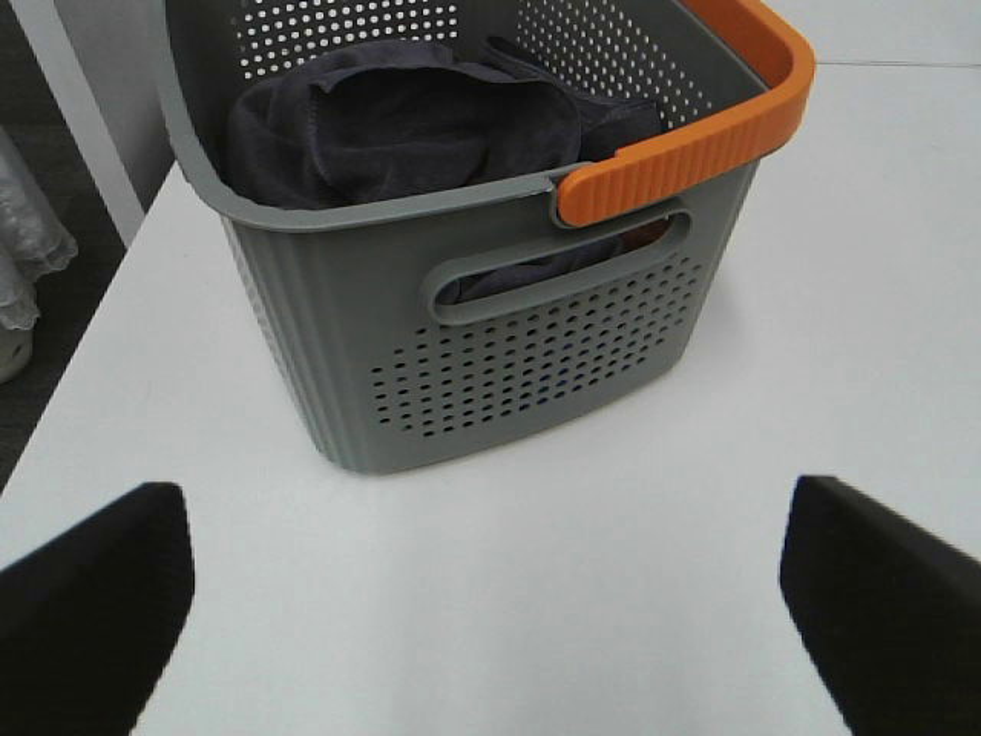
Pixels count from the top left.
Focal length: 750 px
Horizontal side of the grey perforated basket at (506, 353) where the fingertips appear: left
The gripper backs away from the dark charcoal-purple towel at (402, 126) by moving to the right.
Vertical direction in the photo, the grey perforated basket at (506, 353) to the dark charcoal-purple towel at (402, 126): up.
